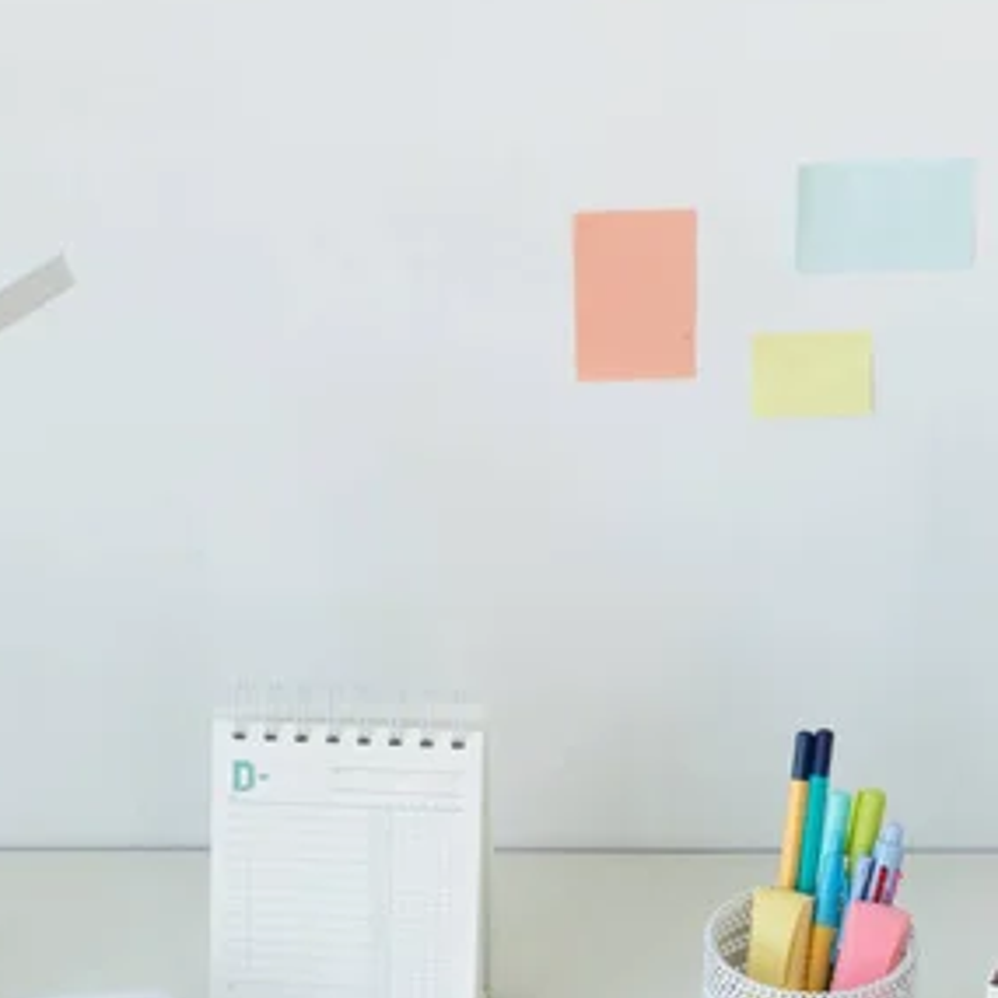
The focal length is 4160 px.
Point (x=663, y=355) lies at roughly 167 centimeters from the camera.
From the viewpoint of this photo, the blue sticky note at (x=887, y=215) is 164 centimeters away.
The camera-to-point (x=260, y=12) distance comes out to 162 centimeters.
